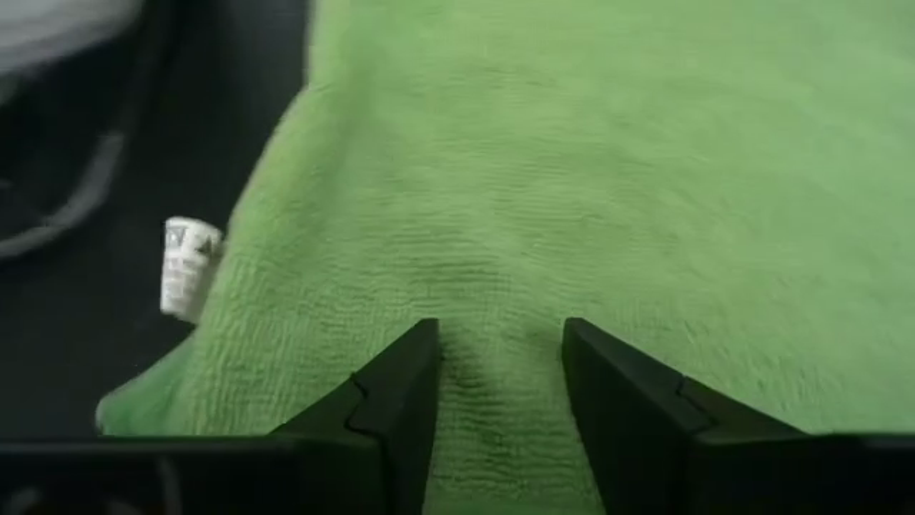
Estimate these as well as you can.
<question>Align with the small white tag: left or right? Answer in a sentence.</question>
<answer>Relative to the gripper, the small white tag is on the left.</answer>
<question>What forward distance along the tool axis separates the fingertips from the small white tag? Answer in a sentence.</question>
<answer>The remaining forward travel before the fingers are even with the small white tag is 1.5 centimetres.</answer>
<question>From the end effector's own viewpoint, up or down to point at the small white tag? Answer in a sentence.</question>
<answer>To aim directly at the small white tag, the end effector must shift, in its own camera frame, up.</answer>
